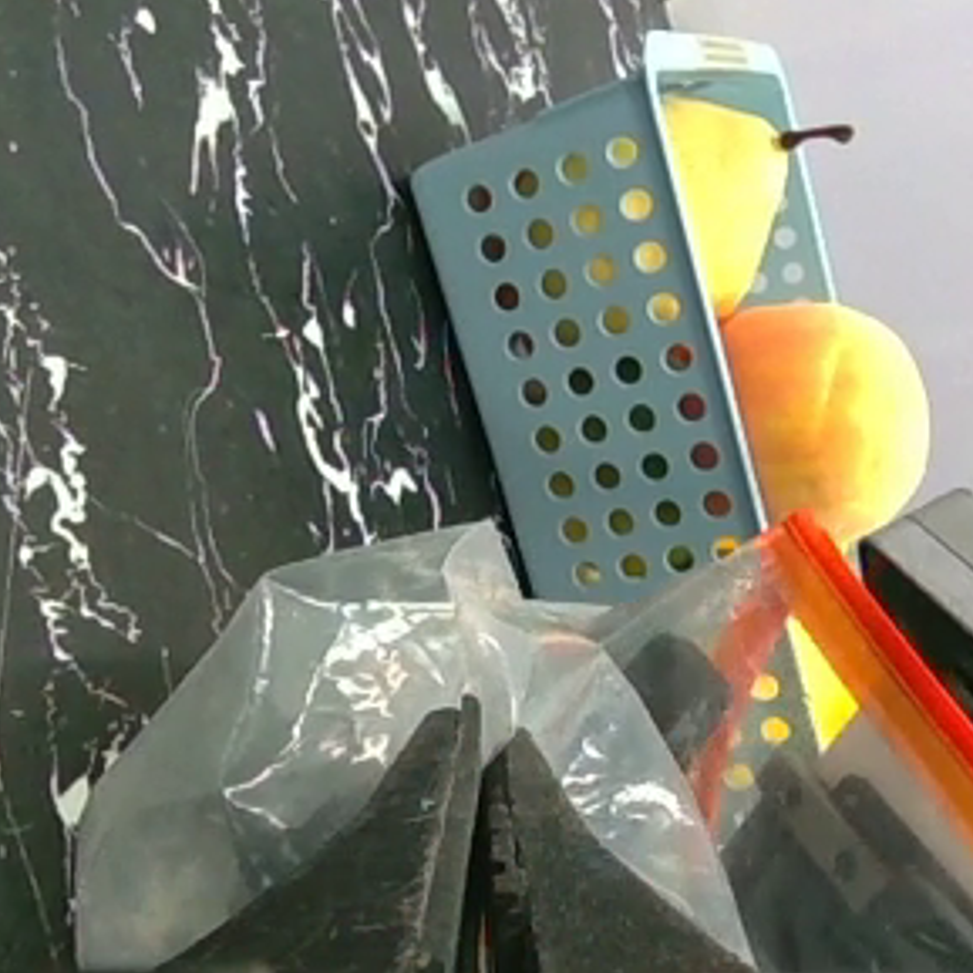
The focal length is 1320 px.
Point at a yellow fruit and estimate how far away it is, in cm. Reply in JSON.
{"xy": [829, 388], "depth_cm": 37.5}
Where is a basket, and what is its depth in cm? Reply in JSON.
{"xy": [553, 220], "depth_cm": 37.9}
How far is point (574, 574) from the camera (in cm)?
41.4
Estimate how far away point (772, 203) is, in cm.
38.3
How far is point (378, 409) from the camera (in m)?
0.361
